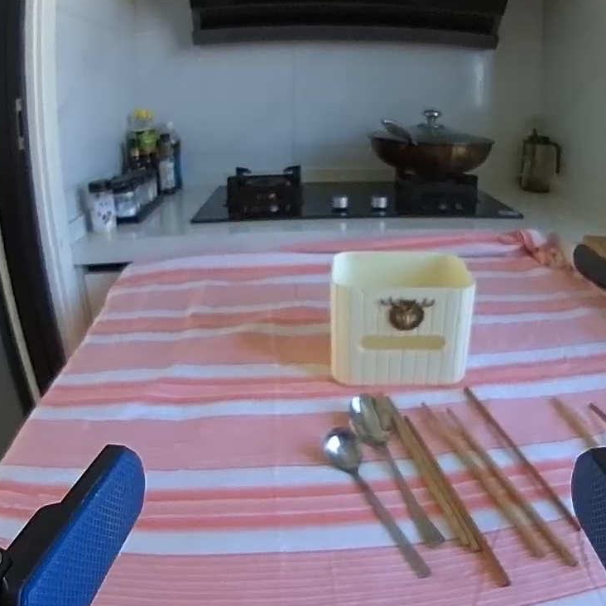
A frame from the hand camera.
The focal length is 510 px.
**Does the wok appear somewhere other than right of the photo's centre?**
No.

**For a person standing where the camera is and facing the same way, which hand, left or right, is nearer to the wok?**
Right.

